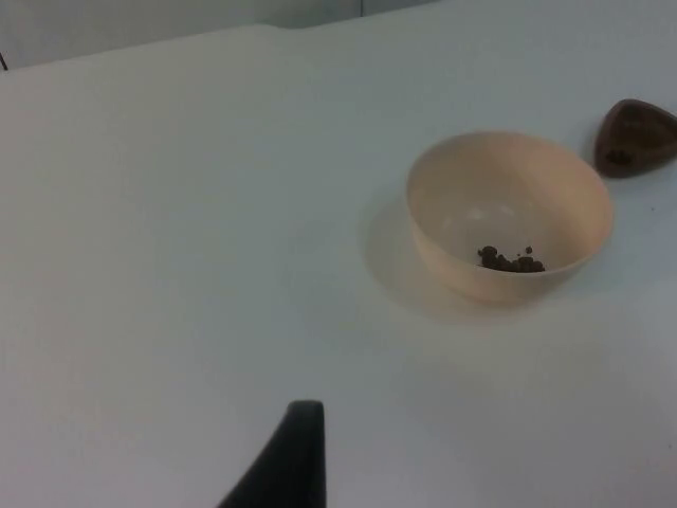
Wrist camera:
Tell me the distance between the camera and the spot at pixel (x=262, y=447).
41.2 centimeters
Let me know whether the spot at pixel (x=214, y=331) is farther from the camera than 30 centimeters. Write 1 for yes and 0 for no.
1
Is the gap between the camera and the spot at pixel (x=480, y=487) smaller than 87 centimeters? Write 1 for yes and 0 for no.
1
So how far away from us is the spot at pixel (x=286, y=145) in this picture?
60.1 centimeters
